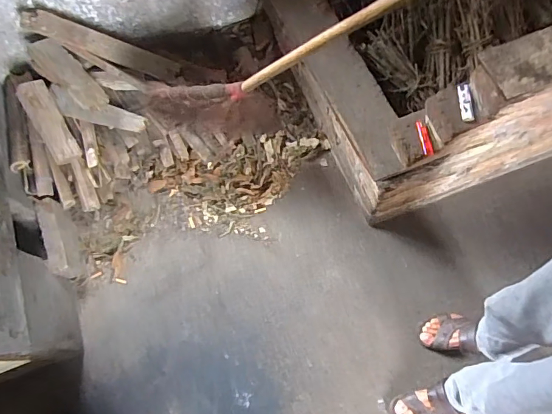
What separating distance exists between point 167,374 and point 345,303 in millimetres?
560

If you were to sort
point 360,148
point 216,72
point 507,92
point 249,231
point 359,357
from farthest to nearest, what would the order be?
point 216,72 → point 249,231 → point 359,357 → point 360,148 → point 507,92

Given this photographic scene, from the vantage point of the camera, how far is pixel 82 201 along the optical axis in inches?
56.33

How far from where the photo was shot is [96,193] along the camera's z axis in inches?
56.24

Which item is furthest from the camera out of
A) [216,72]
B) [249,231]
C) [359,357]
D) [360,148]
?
[216,72]

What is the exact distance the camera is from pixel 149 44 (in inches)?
60.71

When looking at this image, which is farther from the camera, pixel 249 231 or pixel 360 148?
pixel 249 231

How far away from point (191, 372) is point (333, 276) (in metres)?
0.50

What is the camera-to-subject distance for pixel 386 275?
1.30 metres

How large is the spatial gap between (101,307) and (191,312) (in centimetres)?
28.0

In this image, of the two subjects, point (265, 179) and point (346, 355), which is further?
point (265, 179)

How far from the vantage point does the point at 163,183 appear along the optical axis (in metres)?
1.44

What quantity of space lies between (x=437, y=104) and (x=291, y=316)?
0.72 m

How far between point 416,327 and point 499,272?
12.70 inches

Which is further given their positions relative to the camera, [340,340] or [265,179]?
[265,179]

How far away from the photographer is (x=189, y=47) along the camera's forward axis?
156.6cm

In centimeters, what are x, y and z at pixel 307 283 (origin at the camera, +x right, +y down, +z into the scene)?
(9.5, 23.2, 130.9)

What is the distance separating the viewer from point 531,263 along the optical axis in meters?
1.33

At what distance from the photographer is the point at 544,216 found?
1.37 meters

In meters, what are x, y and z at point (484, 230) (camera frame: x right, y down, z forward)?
(0.655, 0.073, 1.355)

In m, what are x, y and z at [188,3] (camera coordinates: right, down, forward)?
(-0.296, -0.690, 1.489)

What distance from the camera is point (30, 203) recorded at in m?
1.33

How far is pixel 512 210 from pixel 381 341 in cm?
59.4
